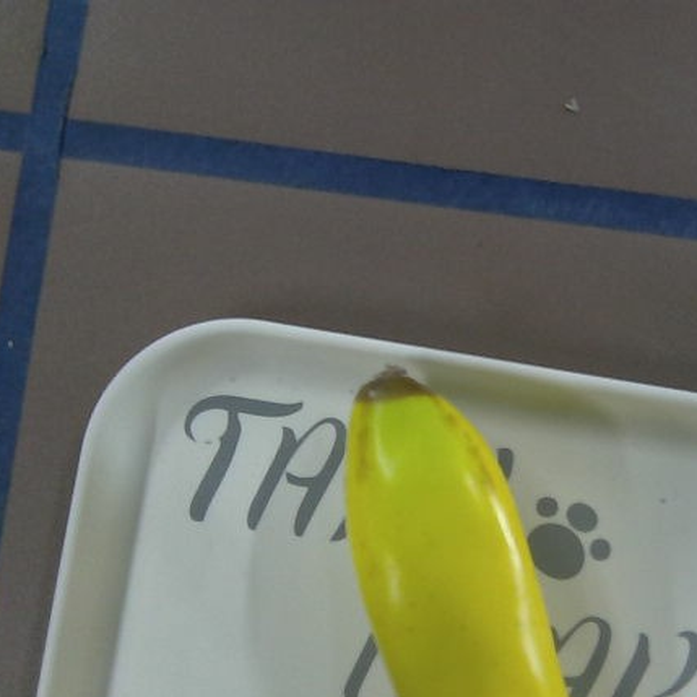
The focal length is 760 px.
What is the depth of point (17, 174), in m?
0.18
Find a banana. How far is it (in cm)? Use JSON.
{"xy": [441, 551], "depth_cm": 13.9}
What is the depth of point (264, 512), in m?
0.18
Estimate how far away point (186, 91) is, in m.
0.18
